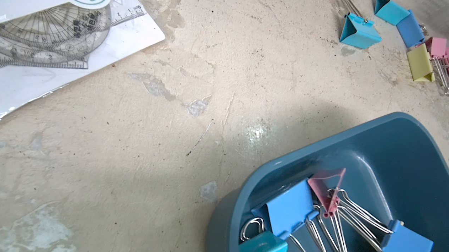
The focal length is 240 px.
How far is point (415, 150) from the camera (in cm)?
22.4
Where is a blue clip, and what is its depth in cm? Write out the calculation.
Location: (410, 30)
Opposite edges: (404, 18), (417, 45)
Span in pixels = sqrt((417 - 404)^2 + (45 - 18)^2) = 30 px
Actual span ≈ 4.5 cm
Distance from the camera = focal length * actual span / span in pixels = 240 * 4.5 / 30 = 36.0 cm
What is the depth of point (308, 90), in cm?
25.8
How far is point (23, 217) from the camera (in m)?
0.136
